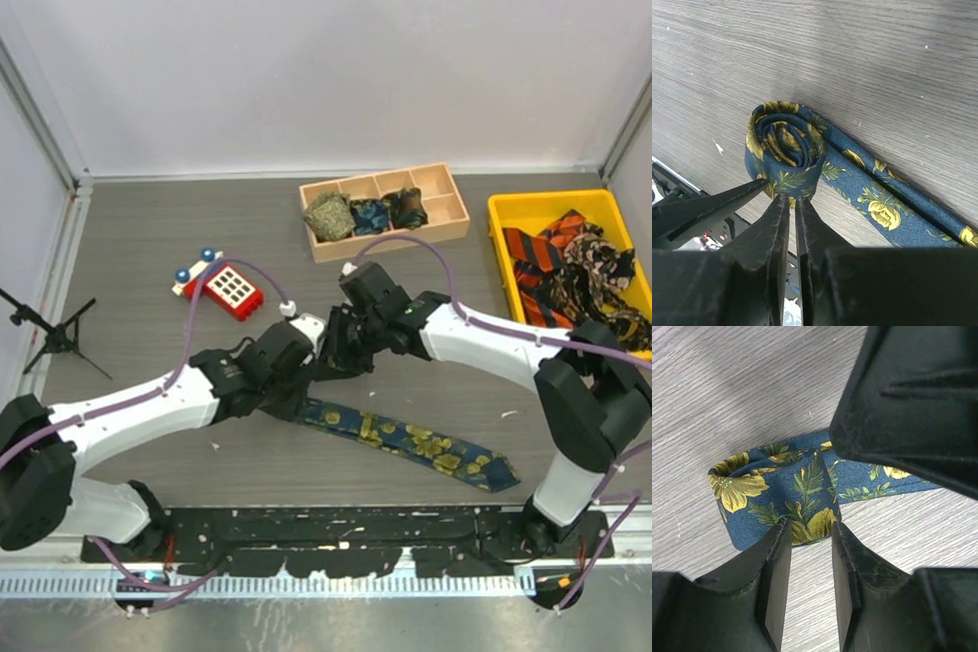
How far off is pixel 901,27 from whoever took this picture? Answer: 15.2 cm.
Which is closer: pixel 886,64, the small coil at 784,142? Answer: Pixel 886,64.
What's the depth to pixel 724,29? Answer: 22.7 cm.
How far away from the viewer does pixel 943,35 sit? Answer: 14.3 cm.
